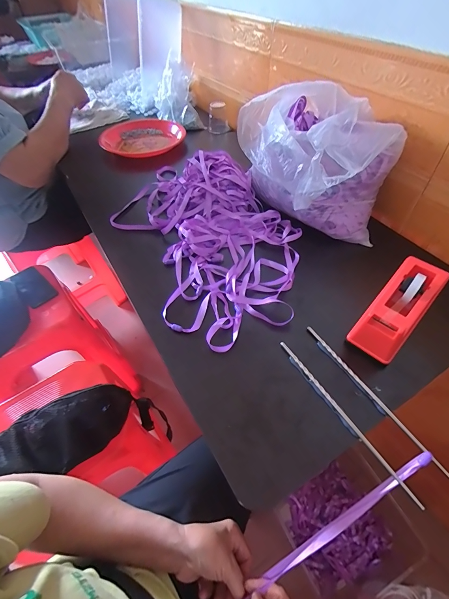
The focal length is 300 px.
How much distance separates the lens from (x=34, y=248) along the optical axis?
3.482ft

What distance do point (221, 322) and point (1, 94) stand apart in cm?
129.1

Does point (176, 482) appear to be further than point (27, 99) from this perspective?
No

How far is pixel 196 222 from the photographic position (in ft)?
1.873

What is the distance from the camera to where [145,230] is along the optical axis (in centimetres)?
60.0

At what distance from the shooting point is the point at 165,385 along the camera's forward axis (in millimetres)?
1239

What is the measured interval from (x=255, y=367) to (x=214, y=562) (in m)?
0.235

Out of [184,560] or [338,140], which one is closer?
[184,560]

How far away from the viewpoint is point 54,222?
1.046 metres

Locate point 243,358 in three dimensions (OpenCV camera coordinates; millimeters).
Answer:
(26, 81, 409)

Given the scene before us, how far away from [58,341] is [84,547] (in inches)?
23.00

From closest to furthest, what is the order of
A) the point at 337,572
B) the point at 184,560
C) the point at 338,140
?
the point at 184,560 → the point at 338,140 → the point at 337,572

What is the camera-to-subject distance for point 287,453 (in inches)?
13.20

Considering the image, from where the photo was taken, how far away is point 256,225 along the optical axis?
1.938ft

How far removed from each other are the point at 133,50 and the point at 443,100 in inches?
53.67

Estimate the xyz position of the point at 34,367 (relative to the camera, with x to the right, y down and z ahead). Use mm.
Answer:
(-522, 186, 824)

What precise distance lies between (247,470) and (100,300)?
130.1 cm

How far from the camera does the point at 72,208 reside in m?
1.049

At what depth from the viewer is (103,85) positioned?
4.025 ft

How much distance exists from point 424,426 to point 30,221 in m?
1.327

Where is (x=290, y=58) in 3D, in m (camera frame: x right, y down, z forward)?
(0.149, -0.538, 0.669)

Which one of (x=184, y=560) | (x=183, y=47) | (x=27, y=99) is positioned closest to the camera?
(x=184, y=560)

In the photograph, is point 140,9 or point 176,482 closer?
point 176,482
